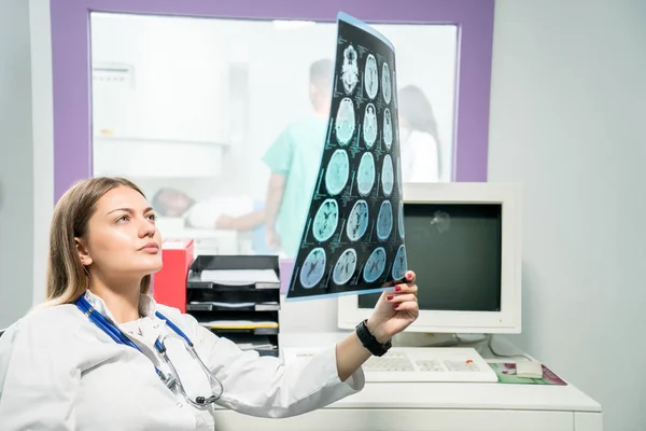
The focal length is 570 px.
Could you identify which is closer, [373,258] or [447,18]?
[373,258]

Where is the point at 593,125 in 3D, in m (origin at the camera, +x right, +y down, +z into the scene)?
(0.96, -0.32, 2.02)

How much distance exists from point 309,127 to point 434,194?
614 millimetres

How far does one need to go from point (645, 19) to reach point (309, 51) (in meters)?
1.18

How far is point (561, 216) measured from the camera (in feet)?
6.70

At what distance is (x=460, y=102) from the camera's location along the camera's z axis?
2045 millimetres

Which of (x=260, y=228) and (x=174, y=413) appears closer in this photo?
(x=174, y=413)

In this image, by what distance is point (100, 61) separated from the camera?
2.01 metres

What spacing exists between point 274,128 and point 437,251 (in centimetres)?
78

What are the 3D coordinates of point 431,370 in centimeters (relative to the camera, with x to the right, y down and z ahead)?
(30, 43, 160)

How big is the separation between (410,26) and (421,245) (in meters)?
0.87

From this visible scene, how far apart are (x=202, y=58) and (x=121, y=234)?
3.51 feet

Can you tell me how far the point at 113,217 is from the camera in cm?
118

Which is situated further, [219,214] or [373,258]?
[219,214]

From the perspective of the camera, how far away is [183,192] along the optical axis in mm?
2090

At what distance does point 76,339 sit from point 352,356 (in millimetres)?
551

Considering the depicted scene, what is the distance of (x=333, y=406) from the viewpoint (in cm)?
142

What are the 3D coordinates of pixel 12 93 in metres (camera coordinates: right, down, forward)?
(-0.99, -0.39, 1.82)

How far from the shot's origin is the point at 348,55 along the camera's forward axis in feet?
3.17

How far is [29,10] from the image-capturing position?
1916 millimetres

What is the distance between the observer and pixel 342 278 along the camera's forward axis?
39.9 inches
